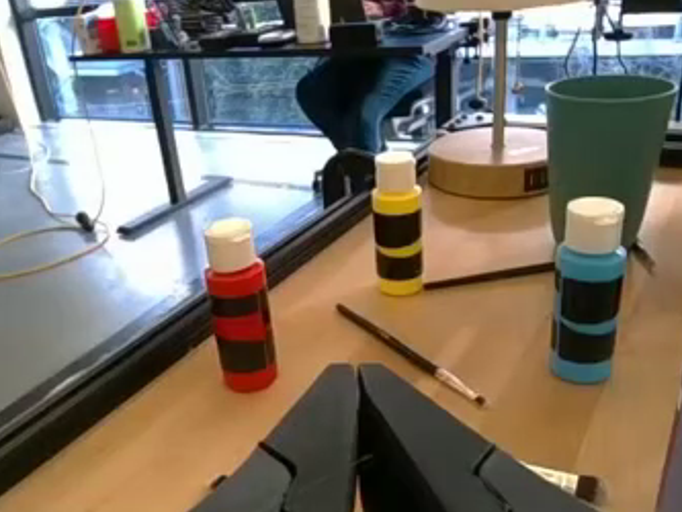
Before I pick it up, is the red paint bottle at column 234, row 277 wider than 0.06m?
No

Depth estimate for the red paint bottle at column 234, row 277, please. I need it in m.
Approx. 0.361m

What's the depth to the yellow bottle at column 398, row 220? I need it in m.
Approx. 0.451m

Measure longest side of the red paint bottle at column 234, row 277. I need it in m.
Approx. 0.104m

